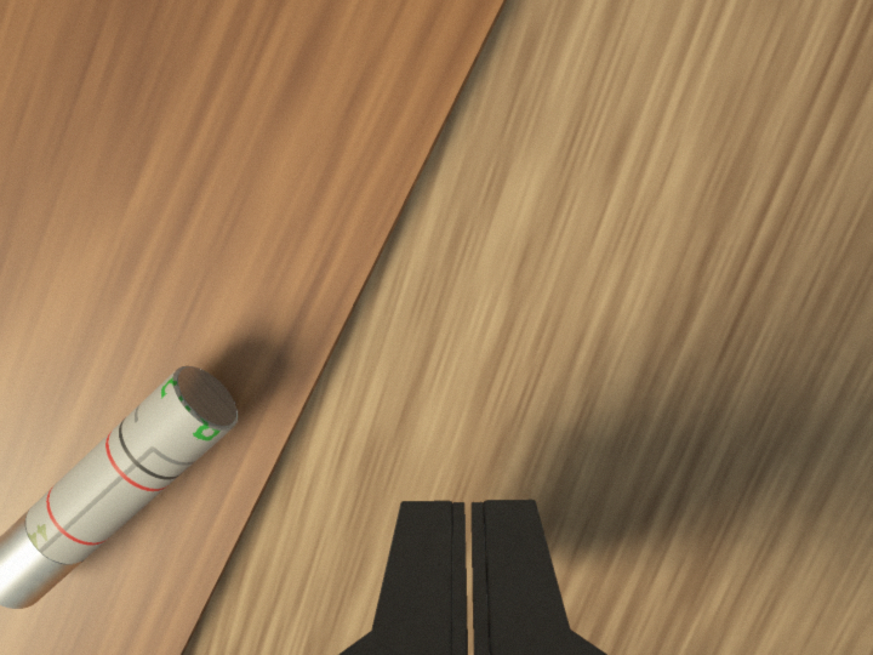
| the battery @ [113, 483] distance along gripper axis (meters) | 0.006 |
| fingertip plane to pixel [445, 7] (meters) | 0.028 |
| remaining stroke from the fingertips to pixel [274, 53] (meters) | 0.030 |
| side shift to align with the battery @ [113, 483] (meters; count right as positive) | -0.046 |
